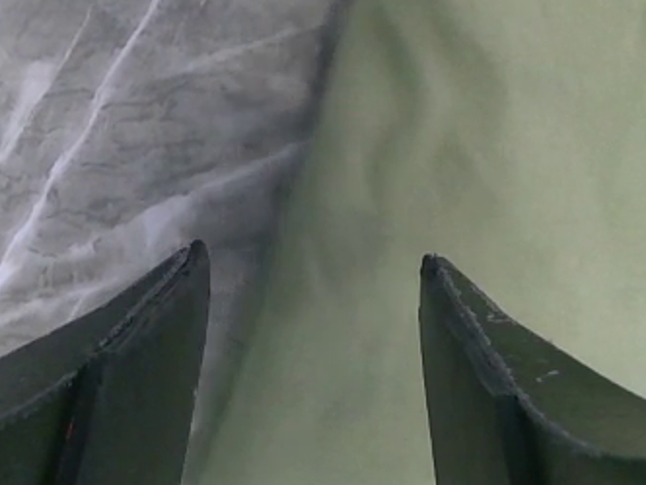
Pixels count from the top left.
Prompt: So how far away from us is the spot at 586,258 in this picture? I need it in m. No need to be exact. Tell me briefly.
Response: The spot at 586,258 appears at a camera distance of 0.26m.

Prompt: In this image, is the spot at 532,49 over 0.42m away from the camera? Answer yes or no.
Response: no

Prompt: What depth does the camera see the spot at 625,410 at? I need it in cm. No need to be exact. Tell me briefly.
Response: The spot at 625,410 appears at a camera distance of 8cm.

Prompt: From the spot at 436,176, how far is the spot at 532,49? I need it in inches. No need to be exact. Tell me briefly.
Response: A straight line from the spot at 436,176 to the spot at 532,49 would be 2in long.

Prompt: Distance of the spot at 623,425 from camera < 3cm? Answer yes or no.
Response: no

